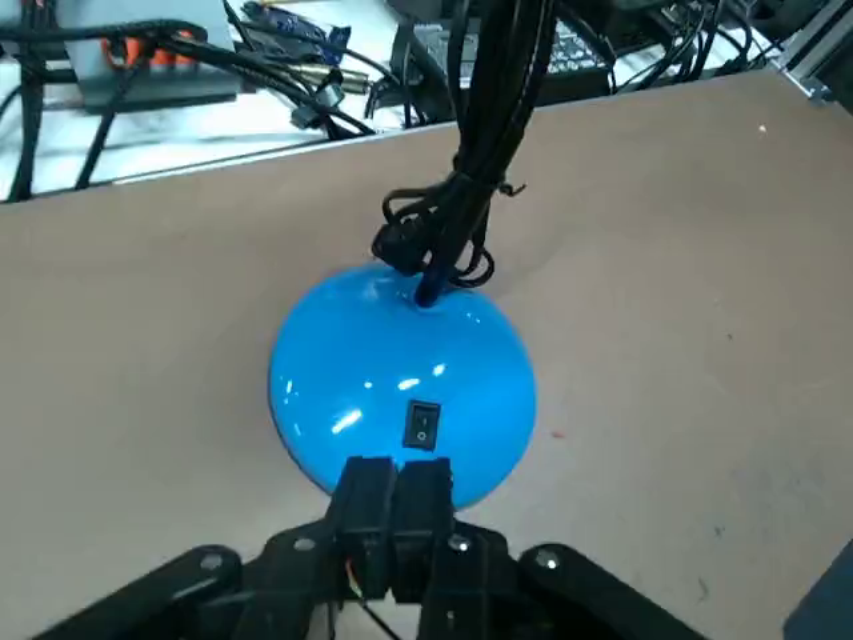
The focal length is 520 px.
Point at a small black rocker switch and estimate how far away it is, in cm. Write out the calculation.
Position in the image: (423, 424)
Edges: (418, 449), (425, 401)
Size in pixels = √((425 - 418)² + (449 - 401)²) = 49 px
True size ≈ 2.1 cm
Distance = focal length × true size / size in pixels = 520 × 2.1 / 49 = 22.3 cm
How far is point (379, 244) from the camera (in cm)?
25.0
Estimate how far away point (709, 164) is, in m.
0.47
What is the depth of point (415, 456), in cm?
24.1
